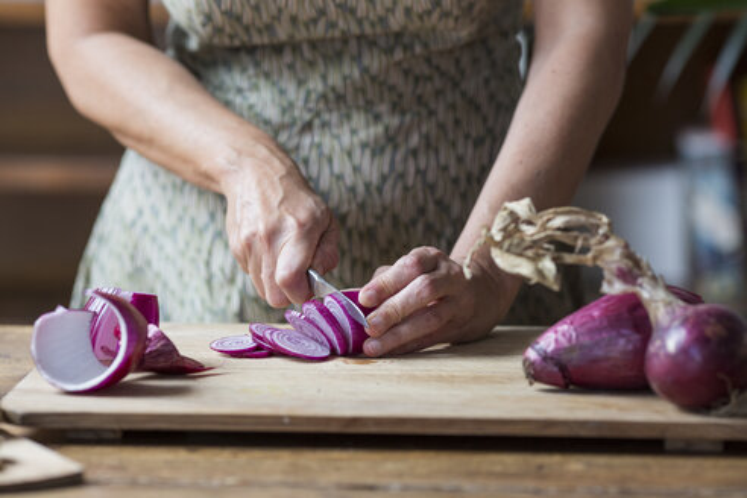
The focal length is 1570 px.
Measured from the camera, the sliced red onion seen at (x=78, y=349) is 1022 mm away.
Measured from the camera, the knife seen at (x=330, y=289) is 1130 mm away.
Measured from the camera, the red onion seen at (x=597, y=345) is 980 mm away.
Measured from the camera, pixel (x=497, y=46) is 1384 mm away.
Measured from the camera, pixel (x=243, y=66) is 1369 mm away.
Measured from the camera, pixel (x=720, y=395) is 931 mm away.
